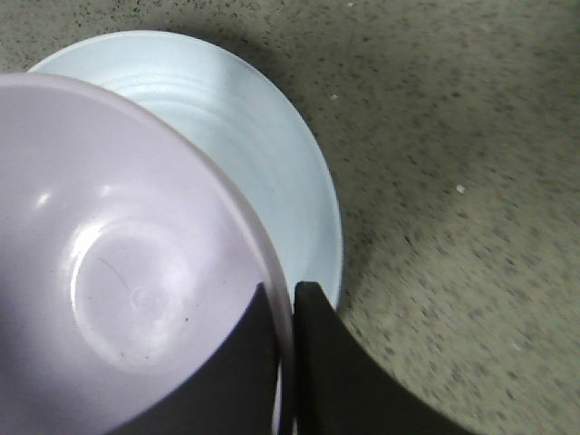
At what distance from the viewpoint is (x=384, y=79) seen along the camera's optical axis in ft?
0.809

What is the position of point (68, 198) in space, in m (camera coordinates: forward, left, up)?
(0.152, 0.075, 0.002)

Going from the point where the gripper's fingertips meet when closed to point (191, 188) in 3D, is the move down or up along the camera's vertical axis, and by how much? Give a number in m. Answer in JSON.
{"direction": "up", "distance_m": 0.034}

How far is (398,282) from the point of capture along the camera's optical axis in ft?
0.776

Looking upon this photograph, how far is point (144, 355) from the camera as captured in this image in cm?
15.0

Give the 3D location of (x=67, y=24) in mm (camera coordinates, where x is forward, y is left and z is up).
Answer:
(283, 140, 112)

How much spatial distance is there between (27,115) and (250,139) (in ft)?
0.397

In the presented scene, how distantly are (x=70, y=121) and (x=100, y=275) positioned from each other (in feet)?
0.178

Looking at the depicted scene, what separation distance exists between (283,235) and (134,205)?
97 mm

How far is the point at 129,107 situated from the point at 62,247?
70 millimetres

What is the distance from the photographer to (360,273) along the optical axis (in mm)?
240

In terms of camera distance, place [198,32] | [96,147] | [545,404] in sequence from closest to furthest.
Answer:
[96,147] < [545,404] < [198,32]

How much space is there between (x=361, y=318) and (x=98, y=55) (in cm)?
20.4

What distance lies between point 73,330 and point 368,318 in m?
0.143

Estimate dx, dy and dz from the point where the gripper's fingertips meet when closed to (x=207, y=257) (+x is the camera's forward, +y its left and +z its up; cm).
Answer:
(2.2, 2.7, 1.3)

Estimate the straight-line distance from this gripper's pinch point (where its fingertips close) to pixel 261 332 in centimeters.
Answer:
3.2

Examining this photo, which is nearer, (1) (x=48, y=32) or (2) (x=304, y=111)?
(2) (x=304, y=111)

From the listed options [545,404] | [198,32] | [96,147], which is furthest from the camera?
[198,32]

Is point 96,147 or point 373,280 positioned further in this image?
point 373,280

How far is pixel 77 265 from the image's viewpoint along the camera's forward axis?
0.157 meters

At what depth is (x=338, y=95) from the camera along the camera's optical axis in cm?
25.0

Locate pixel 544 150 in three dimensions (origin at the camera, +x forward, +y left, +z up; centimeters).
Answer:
(23.1, -12.9, 2.7)

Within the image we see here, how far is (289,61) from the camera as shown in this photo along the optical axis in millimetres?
256

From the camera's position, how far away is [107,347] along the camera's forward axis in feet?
0.502

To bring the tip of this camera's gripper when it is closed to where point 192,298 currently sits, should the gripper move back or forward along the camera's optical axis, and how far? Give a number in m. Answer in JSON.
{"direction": "forward", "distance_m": 0.027}

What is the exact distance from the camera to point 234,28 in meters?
0.263

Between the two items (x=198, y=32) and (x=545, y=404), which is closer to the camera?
(x=545, y=404)
